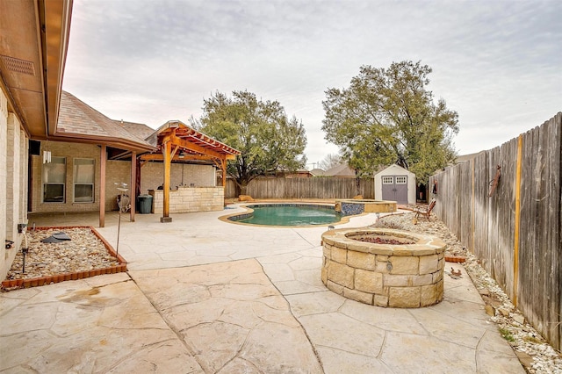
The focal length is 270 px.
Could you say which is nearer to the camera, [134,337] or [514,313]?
[134,337]

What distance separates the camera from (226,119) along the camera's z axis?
19.5m

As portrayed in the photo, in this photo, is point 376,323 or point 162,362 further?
point 376,323

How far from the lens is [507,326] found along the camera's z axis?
231 centimetres

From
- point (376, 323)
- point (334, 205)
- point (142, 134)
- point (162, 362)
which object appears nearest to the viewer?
point (162, 362)

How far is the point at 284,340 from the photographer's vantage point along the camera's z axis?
6.70 feet

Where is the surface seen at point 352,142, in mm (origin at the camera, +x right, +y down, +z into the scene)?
(5107, -3164, 19000)

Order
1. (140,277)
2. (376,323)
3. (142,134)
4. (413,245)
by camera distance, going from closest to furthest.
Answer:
(376,323)
(413,245)
(140,277)
(142,134)

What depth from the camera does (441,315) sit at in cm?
251

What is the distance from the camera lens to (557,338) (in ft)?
6.13

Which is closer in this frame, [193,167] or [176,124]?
[176,124]

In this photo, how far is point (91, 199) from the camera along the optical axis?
33.1 ft

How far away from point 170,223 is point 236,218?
286cm

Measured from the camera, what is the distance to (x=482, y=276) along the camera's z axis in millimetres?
3586

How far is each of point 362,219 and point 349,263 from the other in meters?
6.68

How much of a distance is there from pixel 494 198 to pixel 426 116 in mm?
16205

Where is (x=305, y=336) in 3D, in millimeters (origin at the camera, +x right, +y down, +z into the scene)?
(190, 1178, 2096)

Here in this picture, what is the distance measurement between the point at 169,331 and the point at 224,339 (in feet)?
1.55

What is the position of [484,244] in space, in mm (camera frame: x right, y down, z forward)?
(2955, 836, 3871)

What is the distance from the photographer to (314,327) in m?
2.23

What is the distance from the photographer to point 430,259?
2.71 metres

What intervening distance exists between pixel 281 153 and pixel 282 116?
300cm

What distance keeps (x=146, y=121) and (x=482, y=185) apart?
19.4 m
